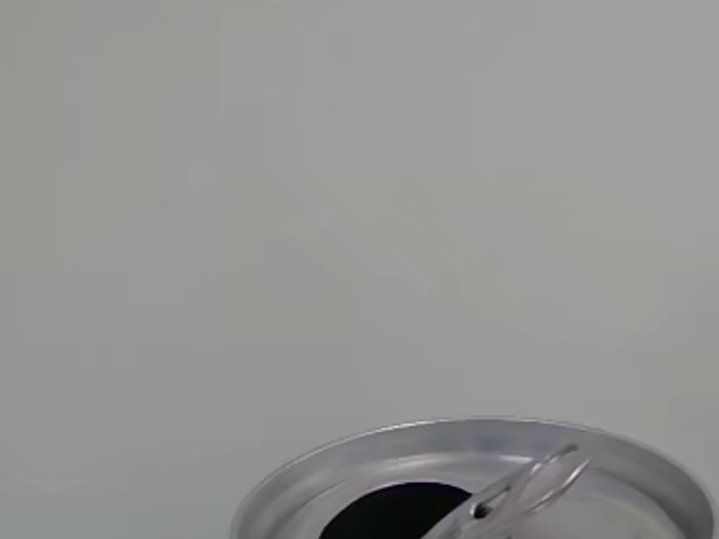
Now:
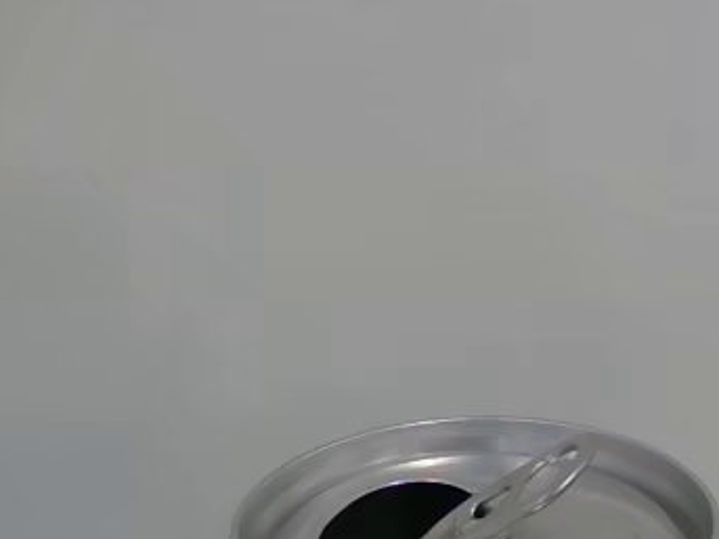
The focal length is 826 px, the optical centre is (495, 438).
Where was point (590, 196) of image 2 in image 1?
[501, 268]
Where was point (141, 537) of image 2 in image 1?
[260, 417]
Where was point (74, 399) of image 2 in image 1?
[244, 336]
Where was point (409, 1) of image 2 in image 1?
[420, 170]
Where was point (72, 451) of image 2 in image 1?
[237, 363]
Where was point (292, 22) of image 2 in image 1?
[368, 175]
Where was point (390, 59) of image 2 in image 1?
[409, 194]
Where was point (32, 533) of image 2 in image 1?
[209, 405]
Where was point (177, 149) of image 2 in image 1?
[311, 224]
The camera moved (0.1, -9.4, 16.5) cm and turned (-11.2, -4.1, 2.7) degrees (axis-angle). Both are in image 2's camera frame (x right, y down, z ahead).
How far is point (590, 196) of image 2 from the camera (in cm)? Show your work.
In image 1: (501, 268)
Lens distortion: small
Without the rotation = (501, 268) rotated by (11.2, 4.1, -2.7) degrees = (550, 88)
Shift in y = 88 - 196 = -108 px
Pixels from centre = 88 - 438 = -350 px
Depth = (focal length · move down - pixels from centre · move ahead) / shift = (826 · (-9.4) - (-350) · 16.5) / (-108) = (-7764.4 - (-5775)) / (-108) = -1989.4 / (-108) = 18.4 cm
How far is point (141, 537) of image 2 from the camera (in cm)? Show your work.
In image 1: (260, 417)
Lens distortion: small
Without the rotation = (260, 417) rotated by (11.2, 4.1, -2.7) degrees = (314, 264)
Shift in y = 264 - 537 = -273 px
Pixels from centre = 264 - 438 = -174 px
Depth = (focal length · move down - pixels from centre · move ahead) / shift = (826 · (-9.4) - (-174) · 16.5) / (-273) = (-7764.4 - (-2871)) / (-273) = -4893.4 / (-273) = 17.9 cm
